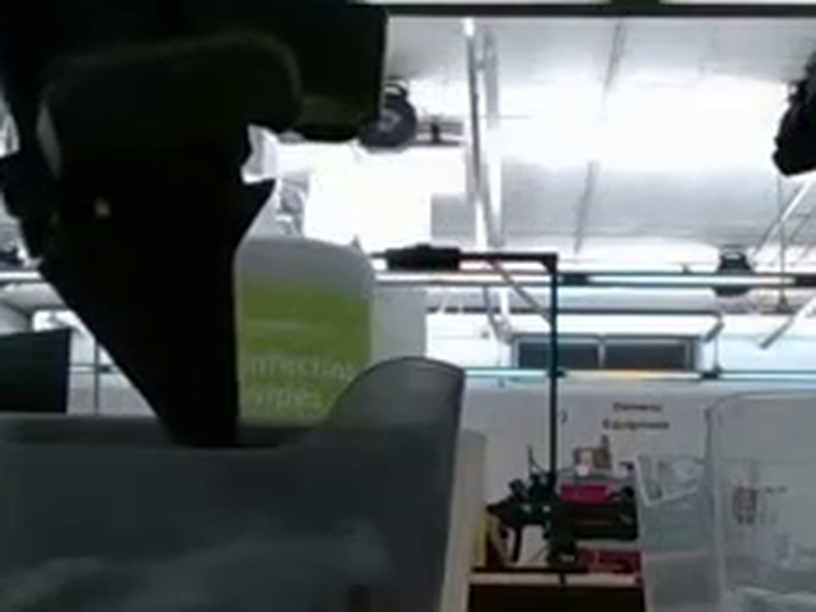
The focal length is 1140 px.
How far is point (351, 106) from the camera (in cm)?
34.6
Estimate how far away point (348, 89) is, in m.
0.331
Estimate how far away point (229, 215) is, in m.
0.307
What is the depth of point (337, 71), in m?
0.330
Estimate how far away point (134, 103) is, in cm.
24.2
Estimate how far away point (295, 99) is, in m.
0.256
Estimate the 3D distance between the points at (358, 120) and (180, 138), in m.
0.121
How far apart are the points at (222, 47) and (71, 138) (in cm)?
3.8
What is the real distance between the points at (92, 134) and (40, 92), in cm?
1.3
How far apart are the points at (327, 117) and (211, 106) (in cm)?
11.6
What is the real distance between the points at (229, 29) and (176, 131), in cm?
2.6
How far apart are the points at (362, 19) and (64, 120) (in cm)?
12.2
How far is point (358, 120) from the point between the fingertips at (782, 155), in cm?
17.1
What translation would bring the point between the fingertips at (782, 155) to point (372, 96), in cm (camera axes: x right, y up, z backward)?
-14.7, -0.6, 9.9
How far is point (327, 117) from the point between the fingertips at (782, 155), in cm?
17.9
